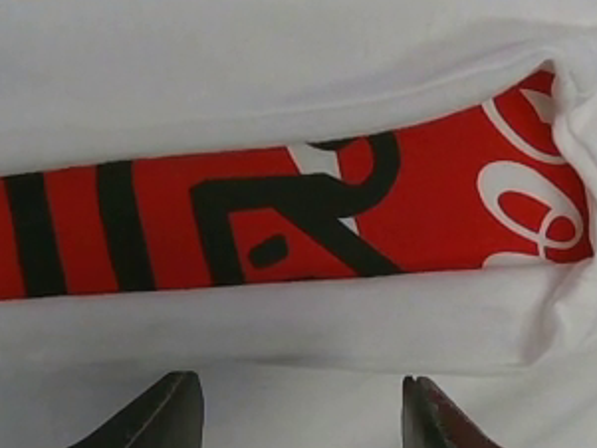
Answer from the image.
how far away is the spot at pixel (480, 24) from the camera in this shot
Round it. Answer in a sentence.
Along the camera's viewing axis, the spot at pixel (480, 24) is 7 inches out.
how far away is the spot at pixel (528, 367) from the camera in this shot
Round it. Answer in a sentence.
Along the camera's viewing axis, the spot at pixel (528, 367) is 9 inches out.
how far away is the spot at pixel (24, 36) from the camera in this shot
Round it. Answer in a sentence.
Along the camera's viewing axis, the spot at pixel (24, 36) is 6 inches out.
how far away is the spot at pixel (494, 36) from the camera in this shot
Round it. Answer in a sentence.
Along the camera's viewing axis, the spot at pixel (494, 36) is 8 inches out.
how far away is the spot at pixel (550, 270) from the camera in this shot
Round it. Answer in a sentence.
Along the camera's viewing axis, the spot at pixel (550, 270) is 8 inches out.
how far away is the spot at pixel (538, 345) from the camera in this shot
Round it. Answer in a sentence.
Along the camera's viewing axis, the spot at pixel (538, 345) is 9 inches out.
